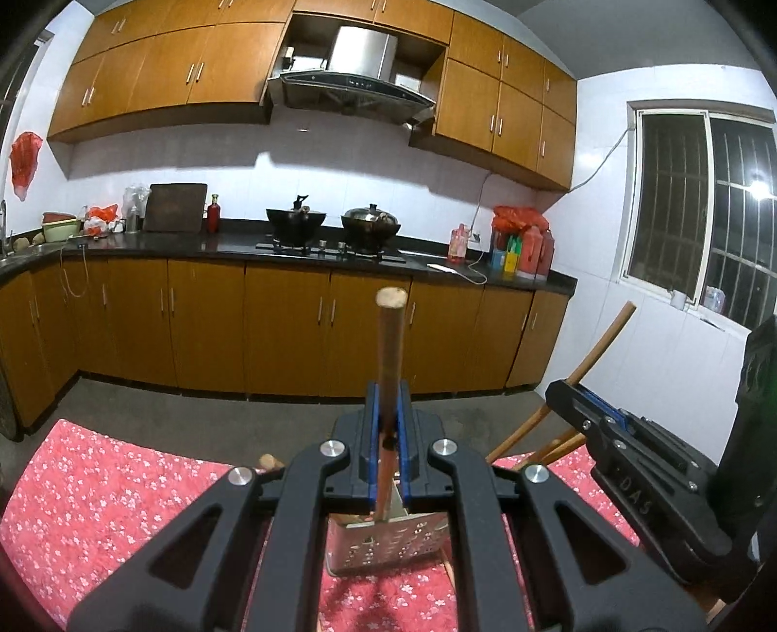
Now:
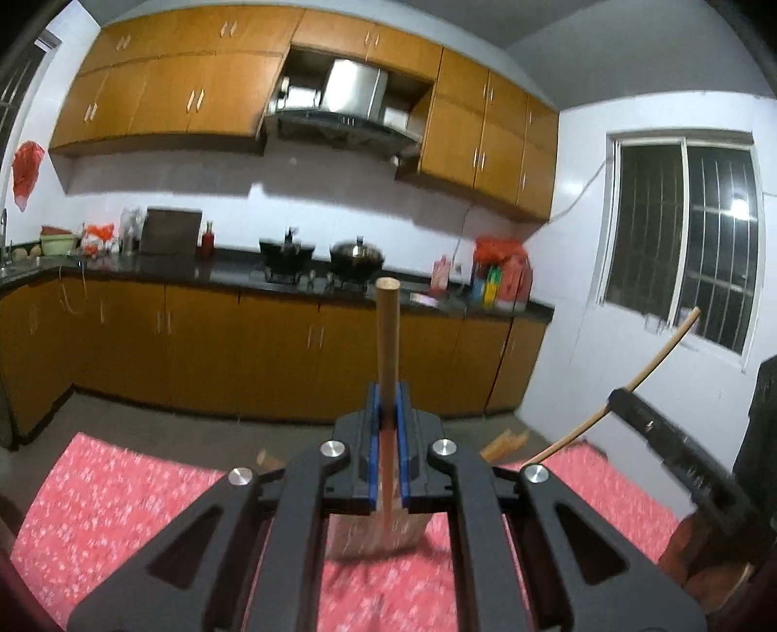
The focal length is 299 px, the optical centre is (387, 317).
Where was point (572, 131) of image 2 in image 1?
[591, 100]
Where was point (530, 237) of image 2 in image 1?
[551, 207]
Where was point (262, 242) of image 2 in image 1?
[270, 211]
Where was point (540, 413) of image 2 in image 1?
hidden
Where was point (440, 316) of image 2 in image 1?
[458, 286]
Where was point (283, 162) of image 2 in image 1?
[290, 130]
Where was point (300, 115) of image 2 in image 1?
[306, 78]
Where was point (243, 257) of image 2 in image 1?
[250, 227]
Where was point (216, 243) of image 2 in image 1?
[223, 215]
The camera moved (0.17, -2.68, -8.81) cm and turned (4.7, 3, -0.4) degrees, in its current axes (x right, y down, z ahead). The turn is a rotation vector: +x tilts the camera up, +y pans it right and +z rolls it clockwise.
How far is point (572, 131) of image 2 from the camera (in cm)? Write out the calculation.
Same point in image 1: (591, 100)
Lens distortion: too large to triangulate
Estimated depth ≈ 161.6 cm
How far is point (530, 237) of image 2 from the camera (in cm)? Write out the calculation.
Same point in image 1: (551, 207)
Lens distortion: too large to triangulate
Estimated depth ≈ 210.6 cm
